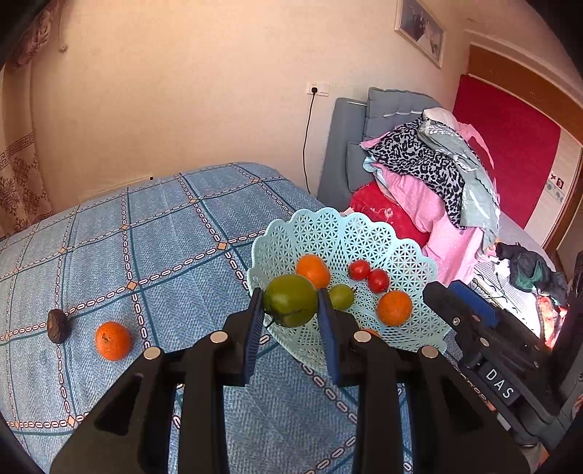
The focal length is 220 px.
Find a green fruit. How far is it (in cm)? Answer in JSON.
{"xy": [290, 298], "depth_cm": 11.0}
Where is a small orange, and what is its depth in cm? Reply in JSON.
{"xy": [112, 338], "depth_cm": 14.0}
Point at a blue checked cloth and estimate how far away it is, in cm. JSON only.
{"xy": [156, 257], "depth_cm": 25.4}
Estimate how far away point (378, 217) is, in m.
1.260
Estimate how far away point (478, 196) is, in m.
0.786
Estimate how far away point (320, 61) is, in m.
1.022
